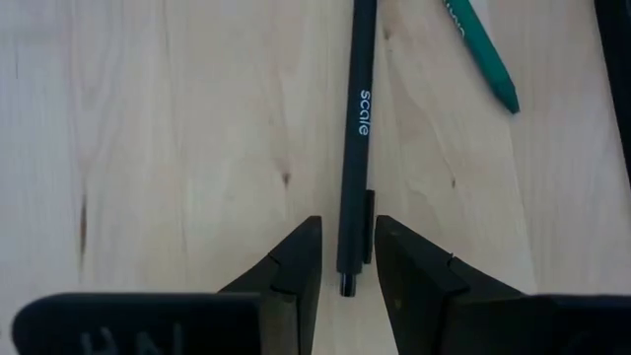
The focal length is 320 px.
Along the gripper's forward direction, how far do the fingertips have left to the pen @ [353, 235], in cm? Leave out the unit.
1.2
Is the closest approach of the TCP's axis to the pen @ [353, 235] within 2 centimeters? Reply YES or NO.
YES
